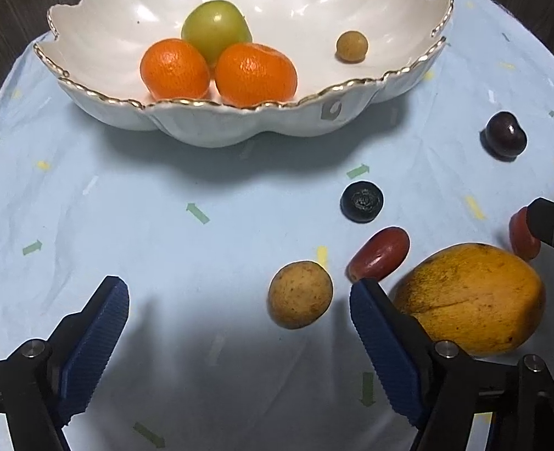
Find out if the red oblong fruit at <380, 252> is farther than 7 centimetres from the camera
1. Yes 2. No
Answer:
1
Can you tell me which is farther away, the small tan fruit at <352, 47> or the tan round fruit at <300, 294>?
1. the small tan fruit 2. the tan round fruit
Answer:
1
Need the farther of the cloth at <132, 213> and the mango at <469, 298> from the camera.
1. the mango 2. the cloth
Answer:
2
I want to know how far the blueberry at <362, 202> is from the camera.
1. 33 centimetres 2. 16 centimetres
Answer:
2
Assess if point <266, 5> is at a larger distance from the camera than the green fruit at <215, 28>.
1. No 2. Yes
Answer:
2
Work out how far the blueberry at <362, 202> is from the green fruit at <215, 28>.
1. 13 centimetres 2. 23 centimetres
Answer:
1
